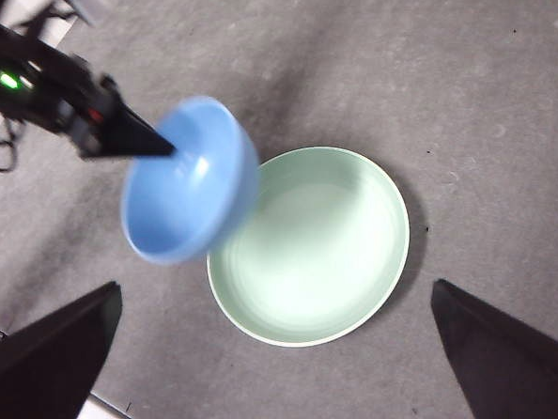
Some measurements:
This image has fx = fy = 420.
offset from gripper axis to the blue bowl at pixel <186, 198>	91 mm to the left and 89 mm down
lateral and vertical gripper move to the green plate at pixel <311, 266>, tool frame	33 mm to the right and 137 mm down
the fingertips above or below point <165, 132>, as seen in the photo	below
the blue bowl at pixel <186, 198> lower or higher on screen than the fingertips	higher
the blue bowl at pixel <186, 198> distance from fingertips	320 mm
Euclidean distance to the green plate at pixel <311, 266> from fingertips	279 mm
